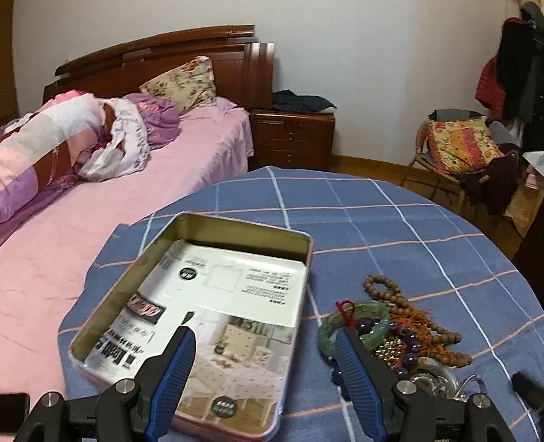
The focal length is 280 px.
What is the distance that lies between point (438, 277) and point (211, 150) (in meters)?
0.969

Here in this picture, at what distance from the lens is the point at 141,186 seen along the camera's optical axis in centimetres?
78.6

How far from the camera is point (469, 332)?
223mm

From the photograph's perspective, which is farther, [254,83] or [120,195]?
[254,83]

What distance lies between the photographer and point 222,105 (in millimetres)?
1622

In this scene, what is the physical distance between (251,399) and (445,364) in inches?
6.12

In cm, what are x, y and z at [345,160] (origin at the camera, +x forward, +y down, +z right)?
(216.9, -50.1, 59.4)

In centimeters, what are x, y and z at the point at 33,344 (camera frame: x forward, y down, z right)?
(30.8, 19.3, -41.4)

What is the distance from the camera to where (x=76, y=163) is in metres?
0.795

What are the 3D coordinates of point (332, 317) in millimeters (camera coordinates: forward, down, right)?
(229, 84, 54)

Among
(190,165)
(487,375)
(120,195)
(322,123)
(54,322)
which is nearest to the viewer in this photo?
(487,375)

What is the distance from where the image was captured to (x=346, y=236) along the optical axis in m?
0.348

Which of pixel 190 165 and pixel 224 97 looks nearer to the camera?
pixel 190 165

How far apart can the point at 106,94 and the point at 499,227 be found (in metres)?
3.193

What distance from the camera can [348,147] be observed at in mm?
2130

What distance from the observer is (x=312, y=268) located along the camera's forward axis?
301 millimetres

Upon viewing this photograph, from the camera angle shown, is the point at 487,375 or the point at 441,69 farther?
the point at 441,69

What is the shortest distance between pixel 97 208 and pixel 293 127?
51.46 inches

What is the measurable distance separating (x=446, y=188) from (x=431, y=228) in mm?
1473

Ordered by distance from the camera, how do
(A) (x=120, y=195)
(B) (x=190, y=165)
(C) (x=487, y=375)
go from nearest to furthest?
(C) (x=487, y=375) → (A) (x=120, y=195) → (B) (x=190, y=165)

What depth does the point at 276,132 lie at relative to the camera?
170.3cm

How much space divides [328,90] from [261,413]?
2110 mm

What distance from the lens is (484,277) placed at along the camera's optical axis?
291 millimetres
